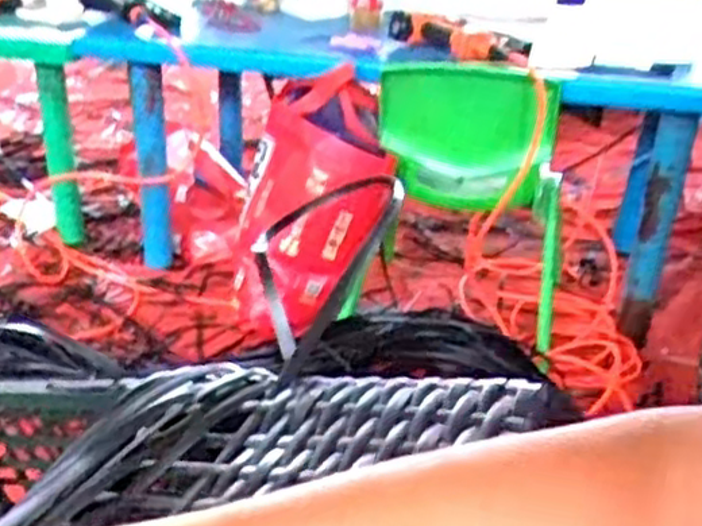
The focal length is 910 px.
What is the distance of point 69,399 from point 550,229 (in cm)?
127.7

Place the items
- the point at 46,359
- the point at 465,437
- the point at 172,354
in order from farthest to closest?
1. the point at 172,354
2. the point at 46,359
3. the point at 465,437

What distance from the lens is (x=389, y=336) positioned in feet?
4.968

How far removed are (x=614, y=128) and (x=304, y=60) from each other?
3.321ft

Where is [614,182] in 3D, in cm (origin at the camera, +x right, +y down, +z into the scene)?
(62.3, -18.7, 222.8)

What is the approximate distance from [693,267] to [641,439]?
5.477 feet

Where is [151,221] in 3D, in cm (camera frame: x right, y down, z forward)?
(-40.4, -8.3, 182.7)

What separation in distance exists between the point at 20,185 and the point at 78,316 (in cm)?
62.5

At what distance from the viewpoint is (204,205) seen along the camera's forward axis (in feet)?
6.049

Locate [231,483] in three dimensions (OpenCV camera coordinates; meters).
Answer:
(-0.061, 0.112, 0.452)

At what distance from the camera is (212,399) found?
1.677 feet

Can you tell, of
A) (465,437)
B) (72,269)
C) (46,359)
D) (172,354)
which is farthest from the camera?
(72,269)

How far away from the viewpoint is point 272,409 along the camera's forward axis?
499 mm

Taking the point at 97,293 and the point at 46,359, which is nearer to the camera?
the point at 46,359

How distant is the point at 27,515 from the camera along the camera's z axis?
0.458 metres

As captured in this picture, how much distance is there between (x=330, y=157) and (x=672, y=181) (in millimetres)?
538

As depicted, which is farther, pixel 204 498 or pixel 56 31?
pixel 56 31

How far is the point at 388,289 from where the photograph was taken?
1.764 meters

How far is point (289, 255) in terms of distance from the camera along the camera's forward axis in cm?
153.4

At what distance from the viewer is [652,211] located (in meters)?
1.501

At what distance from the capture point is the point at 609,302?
1.693 meters

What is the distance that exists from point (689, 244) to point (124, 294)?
3.809 feet

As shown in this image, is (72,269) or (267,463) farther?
(72,269)
